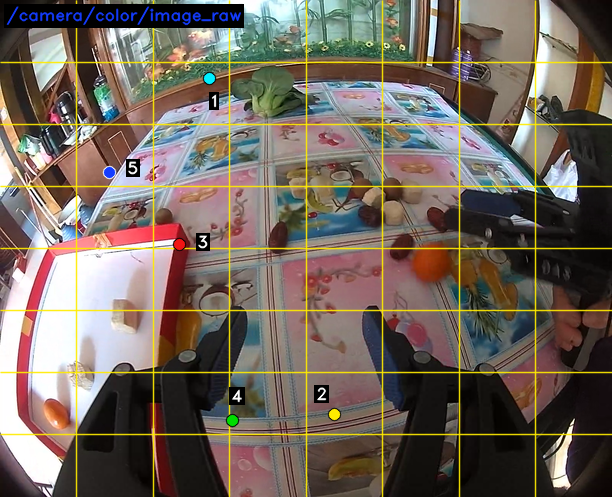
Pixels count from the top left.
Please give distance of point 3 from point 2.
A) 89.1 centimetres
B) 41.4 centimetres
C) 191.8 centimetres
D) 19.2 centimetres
D) 19.2 centimetres
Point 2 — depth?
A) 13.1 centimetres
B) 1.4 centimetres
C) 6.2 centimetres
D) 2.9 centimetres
A) 13.1 centimetres
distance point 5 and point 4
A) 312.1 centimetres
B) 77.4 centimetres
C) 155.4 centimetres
C) 155.4 centimetres
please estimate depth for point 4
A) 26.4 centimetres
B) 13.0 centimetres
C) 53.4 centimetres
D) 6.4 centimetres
B) 13.0 centimetres
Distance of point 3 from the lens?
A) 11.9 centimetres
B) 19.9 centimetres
B) 19.9 centimetres
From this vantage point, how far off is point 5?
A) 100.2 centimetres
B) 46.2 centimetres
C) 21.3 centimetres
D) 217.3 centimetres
A) 100.2 centimetres
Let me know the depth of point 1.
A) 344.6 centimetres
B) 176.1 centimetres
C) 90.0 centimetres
C) 90.0 centimetres
